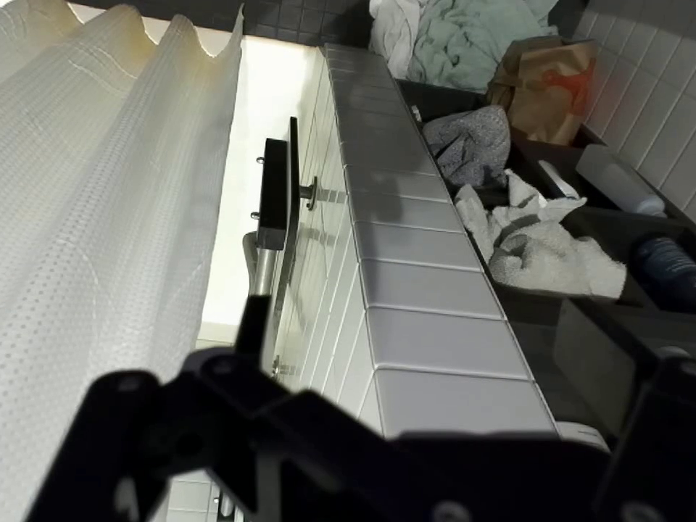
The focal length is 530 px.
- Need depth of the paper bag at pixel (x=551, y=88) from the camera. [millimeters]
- 1062mm
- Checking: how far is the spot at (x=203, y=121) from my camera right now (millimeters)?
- 901mm
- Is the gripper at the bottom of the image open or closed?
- The gripper appears to be open, with its dark parts spread apart.
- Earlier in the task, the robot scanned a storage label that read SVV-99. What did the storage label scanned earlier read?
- The storage label read SVV-99.
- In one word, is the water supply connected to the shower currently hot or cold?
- Unknown
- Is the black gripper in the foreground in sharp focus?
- No, the gripper in the foreground appears blurred.
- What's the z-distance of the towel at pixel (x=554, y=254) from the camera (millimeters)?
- 672mm
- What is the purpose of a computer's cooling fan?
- A cooling fan moves air through the computer to carry heat away from its components.
